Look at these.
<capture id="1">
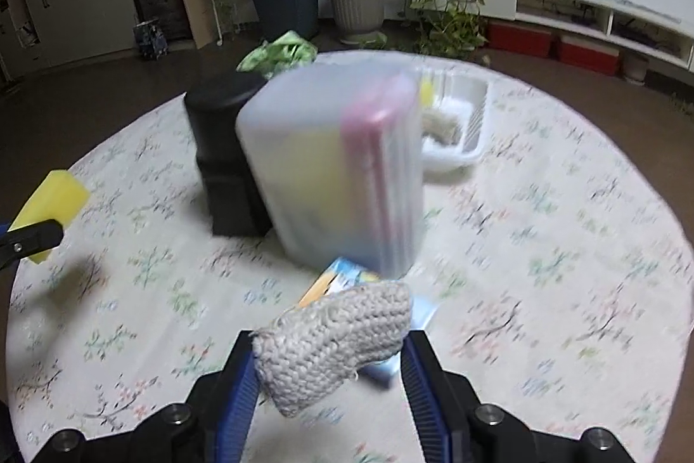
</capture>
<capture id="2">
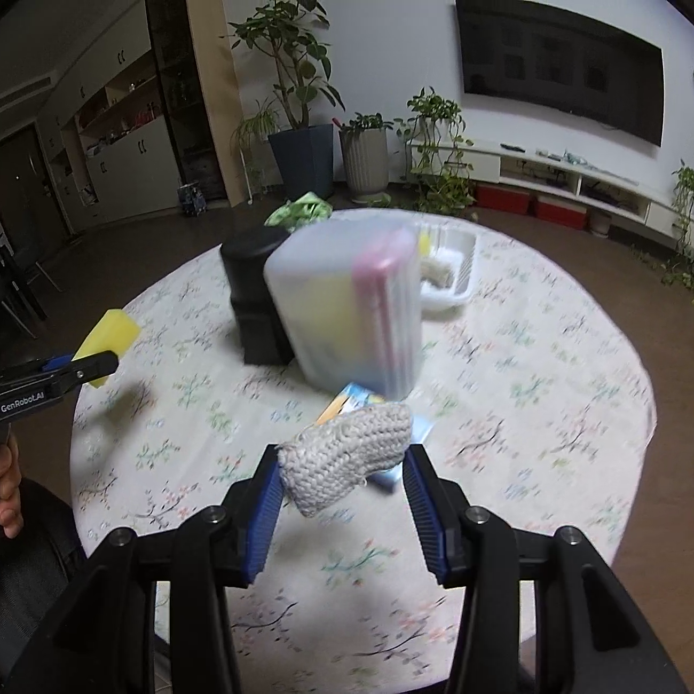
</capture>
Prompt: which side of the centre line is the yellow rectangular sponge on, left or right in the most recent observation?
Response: left

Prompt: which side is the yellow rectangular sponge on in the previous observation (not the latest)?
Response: left

